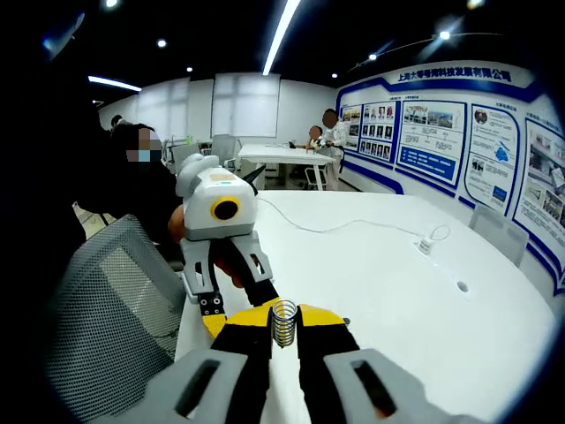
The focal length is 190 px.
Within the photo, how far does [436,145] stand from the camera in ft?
5.46

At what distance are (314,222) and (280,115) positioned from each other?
14.510 ft

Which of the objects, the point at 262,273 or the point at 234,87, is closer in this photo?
the point at 262,273

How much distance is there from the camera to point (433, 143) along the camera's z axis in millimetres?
1716

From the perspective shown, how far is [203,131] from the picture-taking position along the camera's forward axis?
390.9cm

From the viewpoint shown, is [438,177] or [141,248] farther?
[438,177]

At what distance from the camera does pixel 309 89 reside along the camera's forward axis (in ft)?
13.01

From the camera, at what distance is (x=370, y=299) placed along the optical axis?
0.28 meters

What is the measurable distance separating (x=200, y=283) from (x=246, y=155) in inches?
80.93

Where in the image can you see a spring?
(282, 323)

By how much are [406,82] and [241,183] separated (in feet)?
10.88

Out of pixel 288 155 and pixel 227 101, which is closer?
pixel 288 155

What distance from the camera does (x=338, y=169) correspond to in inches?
100.63

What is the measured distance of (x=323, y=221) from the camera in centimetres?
56.1

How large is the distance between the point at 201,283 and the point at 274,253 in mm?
257

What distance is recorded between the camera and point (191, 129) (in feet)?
12.49

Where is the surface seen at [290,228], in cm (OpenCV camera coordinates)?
(1.1, 2.6, 50.6)

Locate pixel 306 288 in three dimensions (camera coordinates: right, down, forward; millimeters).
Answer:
(37, 123, 312)
